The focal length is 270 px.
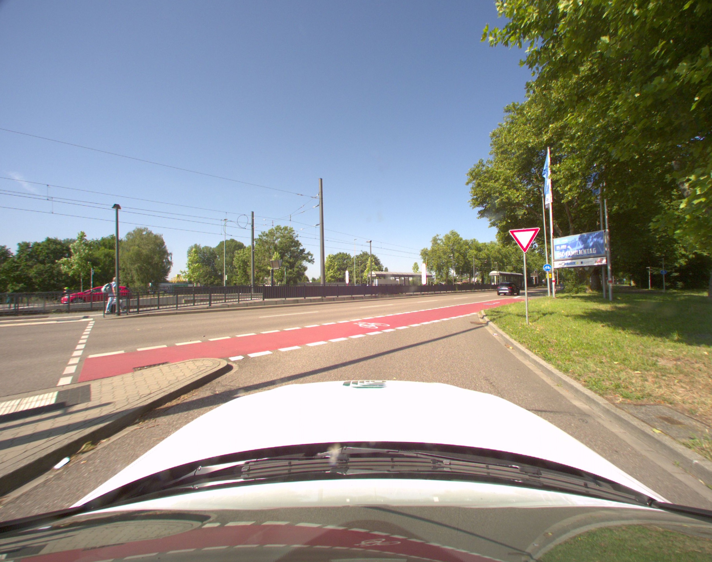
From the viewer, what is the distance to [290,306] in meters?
16.1

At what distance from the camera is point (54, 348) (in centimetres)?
604

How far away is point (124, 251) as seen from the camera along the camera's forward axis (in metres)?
56.5

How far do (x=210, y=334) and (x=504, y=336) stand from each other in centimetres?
823

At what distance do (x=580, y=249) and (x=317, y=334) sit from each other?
1890 centimetres

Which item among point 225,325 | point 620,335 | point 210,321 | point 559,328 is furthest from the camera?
point 210,321

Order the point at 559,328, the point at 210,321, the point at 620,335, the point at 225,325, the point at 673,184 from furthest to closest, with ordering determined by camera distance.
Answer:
the point at 210,321
the point at 225,325
the point at 559,328
the point at 620,335
the point at 673,184

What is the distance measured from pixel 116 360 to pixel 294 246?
66.9 meters

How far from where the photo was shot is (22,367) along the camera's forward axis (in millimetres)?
4695

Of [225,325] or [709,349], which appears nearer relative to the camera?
[709,349]

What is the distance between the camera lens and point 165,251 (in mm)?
59206

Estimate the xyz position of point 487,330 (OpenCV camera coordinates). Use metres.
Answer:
(3.99, 1.59, 8.38)

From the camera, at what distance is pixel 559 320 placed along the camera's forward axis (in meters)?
8.60

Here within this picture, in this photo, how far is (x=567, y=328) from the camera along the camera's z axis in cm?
746

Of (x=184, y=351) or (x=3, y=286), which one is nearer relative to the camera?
(x=184, y=351)

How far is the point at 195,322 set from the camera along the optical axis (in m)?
10.1

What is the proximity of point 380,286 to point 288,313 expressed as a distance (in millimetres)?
11318

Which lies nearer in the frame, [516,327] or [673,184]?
[673,184]

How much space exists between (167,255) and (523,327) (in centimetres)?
7070

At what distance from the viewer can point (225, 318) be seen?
11214mm

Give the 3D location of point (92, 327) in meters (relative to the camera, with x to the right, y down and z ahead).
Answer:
(-8.97, 1.59, 8.90)

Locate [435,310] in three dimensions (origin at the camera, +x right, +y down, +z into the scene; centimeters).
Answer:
(409, 167, 1460)

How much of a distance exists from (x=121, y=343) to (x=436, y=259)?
7876cm
